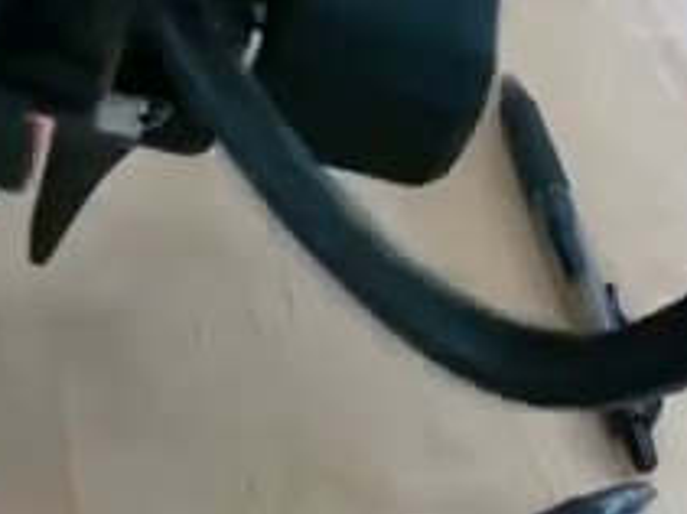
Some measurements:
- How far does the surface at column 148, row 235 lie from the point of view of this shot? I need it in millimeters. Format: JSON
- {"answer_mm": 274}
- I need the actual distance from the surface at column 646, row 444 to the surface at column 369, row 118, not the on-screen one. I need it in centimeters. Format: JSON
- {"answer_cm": 10.2}
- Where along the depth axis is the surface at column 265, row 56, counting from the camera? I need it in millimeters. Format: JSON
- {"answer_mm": 170}
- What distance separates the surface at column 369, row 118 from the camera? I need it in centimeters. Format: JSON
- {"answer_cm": 17.4}
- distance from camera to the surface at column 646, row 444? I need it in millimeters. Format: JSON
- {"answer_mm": 229}
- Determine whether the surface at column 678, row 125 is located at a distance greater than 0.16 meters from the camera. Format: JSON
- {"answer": true}
